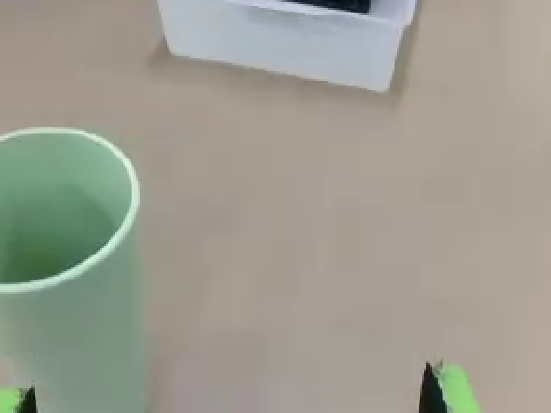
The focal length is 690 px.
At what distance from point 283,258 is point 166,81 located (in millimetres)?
207

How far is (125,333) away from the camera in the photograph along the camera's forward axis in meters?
0.29

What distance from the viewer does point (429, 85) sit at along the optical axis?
573mm

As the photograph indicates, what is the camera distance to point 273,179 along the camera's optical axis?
1.610ft

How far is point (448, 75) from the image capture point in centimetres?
58.4

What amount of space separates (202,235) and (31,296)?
0.748 ft

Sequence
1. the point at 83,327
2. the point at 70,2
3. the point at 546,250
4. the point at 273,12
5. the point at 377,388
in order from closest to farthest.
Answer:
the point at 83,327
the point at 377,388
the point at 546,250
the point at 273,12
the point at 70,2

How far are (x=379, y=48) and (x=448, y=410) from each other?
17.51 inches

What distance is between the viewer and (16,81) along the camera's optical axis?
56.2 cm

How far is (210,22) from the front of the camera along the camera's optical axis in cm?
55.4

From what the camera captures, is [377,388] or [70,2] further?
[70,2]

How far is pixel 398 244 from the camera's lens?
1.488 feet

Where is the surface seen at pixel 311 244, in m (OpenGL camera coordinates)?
(0.024, -0.025, -0.452)

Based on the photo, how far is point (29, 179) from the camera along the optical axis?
29.2cm

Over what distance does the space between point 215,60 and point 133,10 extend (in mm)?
118

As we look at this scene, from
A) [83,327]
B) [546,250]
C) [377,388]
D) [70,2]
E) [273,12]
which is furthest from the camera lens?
[70,2]

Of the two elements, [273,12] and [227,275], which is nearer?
[227,275]

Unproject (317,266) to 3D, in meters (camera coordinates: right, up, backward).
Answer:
(0.027, -0.038, -0.439)

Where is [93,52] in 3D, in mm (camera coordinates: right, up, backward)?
(-160, 137, -590)

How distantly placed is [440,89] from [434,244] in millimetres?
173

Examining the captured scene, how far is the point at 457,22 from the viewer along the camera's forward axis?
643mm

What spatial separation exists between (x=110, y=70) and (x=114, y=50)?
29 mm

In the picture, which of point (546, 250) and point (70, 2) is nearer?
point (546, 250)
